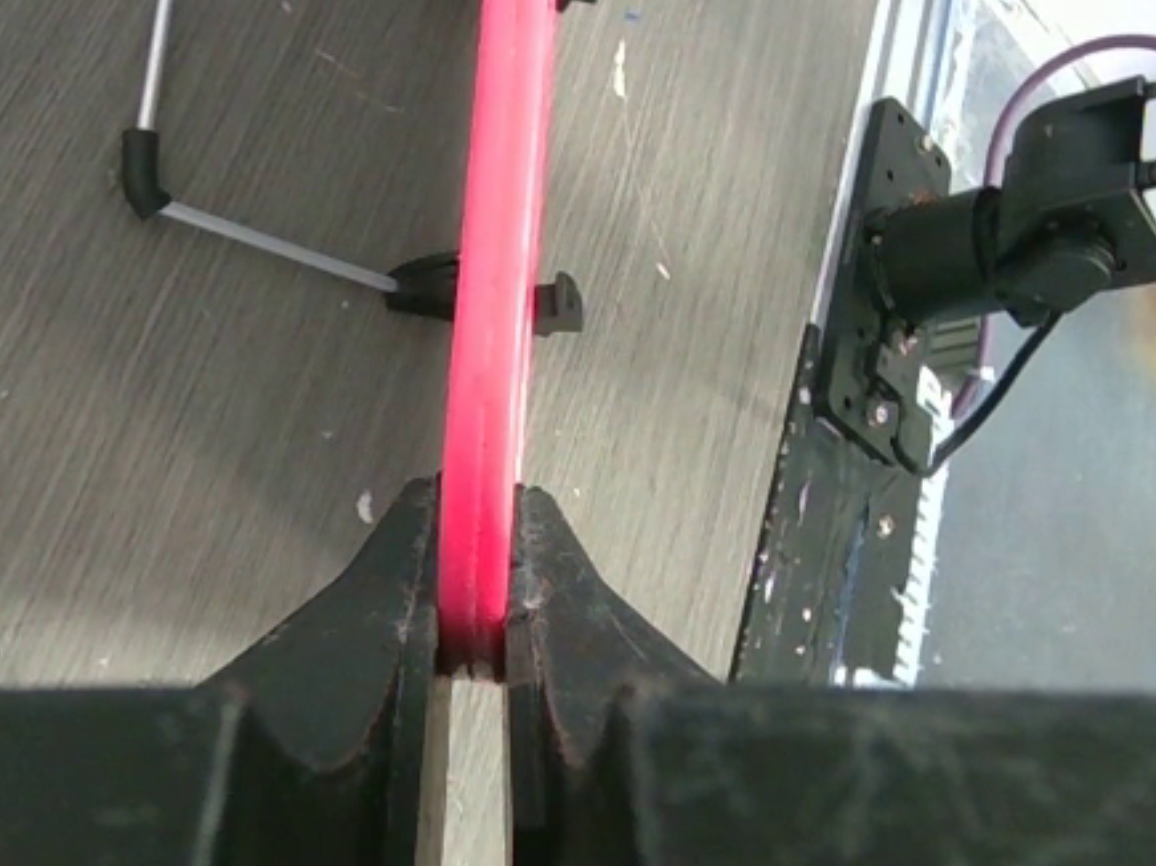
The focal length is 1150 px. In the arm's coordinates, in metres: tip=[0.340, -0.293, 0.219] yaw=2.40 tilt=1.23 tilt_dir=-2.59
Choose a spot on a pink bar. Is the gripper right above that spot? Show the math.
Pink bar: pixel (492, 333)
Going straight down, the gripper lands at: (11, 592)
Offset right in the picture ≈ -0.028 m, after correcting for the viewing angle (in raw pixels, the point is right of the landing spot)
Offset up in the picture ≈ 0.008 m
Picture right, in the arm's axes = (cos(yaw), sin(yaw)) = (cos(2.40), sin(2.40)) = (-0.737, 0.675)
Picture up, in the arm's axes = (-sin(yaw), cos(yaw)) = (-0.675, -0.737)
Move = offset right * picture right + offset up * picture up = -0.028 * (-0.737, 0.675) + 0.008 * (-0.675, -0.737) = (0.015, -0.025) m
Target = tip + move = (0.340, -0.293) + (0.015, -0.025) = (0.355, -0.318) m
Length of the move = sqrt(0.015^2 + (-0.025)^2) = 0.029 m
Lined up (within 0.02 m)? 0.029 >= 0.02, so no
